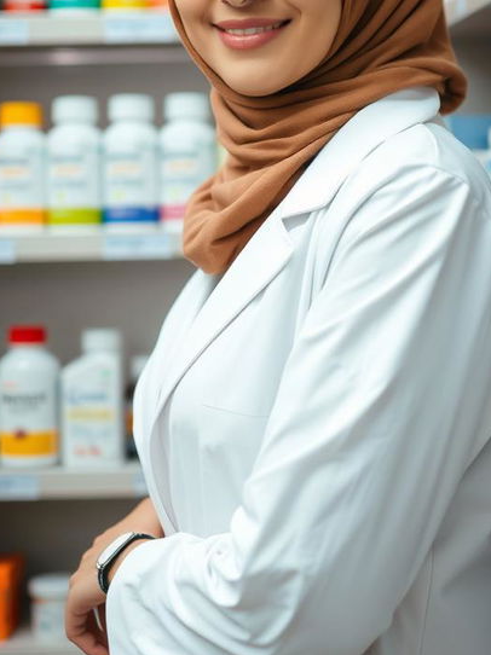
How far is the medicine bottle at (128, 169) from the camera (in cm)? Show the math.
Endpoints: (131, 94), (131, 227)
Actual size ≈ 28.0 cm
Apparent size = 227 - 94 = 133 px
Focal length ≈ 1130 px
Depth = focal length * actual size / apparent size = 1130 * 28.0 / 133 = 237.9 cm
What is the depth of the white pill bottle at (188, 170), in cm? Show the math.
Endpoints: (175, 92), (177, 231)
Actual size ≈ 29.2 cm
Apparent size = sqrt((177 - 175)^2 + (231 - 92)^2) = 139 px
Depth = focal length * actual size / apparent size = 1130 * 29.2 / 139 = 237.4 cm
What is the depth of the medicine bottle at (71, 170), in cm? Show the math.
Endpoints: (73, 95), (75, 229)
Actual size ≈ 28.0 cm
Apparent size = sqrt((75 - 73)^2 + (229 - 95)^2) = 134 px
Depth = focal length * actual size / apparent size = 1130 * 28.0 / 134 = 236.1 cm
